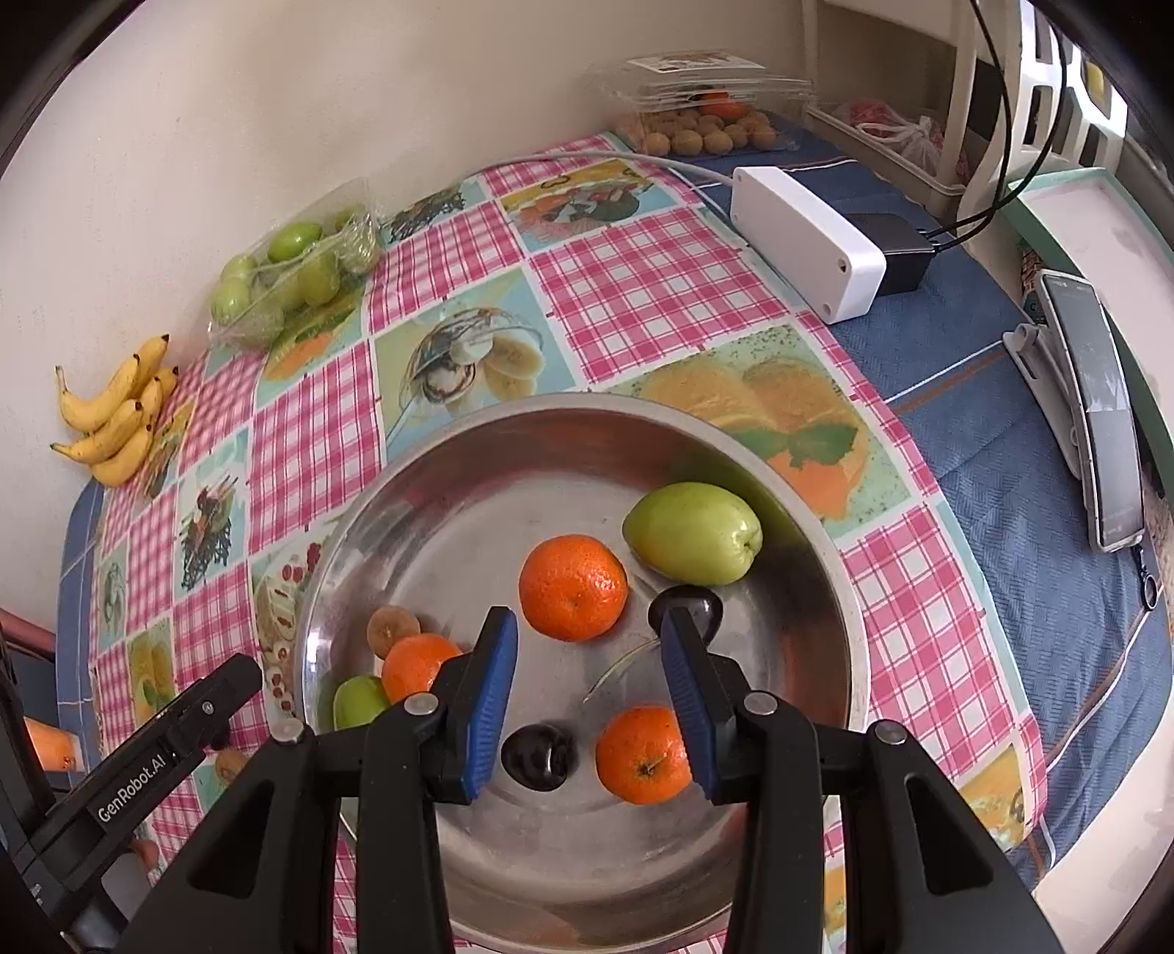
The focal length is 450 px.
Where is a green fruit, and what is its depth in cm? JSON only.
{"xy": [698, 534], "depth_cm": 14.6}
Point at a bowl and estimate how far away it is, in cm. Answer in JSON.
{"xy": [569, 869], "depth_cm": 14.1}
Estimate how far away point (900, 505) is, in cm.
16.6
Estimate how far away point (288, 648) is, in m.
0.206
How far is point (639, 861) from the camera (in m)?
0.138
